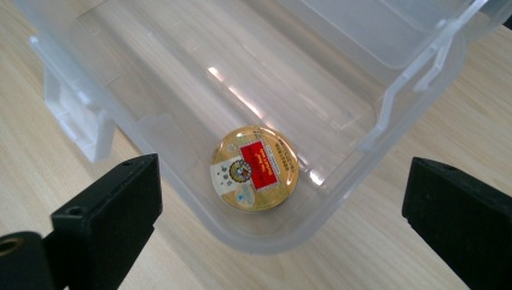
Query: Measure the width of the round gold tin from the image. (Unit: cm) Round it. Just the number.
Result: 7
Query: How distant is the round gold tin seen at (x=254, y=167) from the box seen at (x=266, y=245)? (Unit: cm) Round it. Just the number.
Result: 7
Query: What's the distance from my viewpoint to the round gold tin? (Unit: cm) Round it. Just the number.
Result: 21
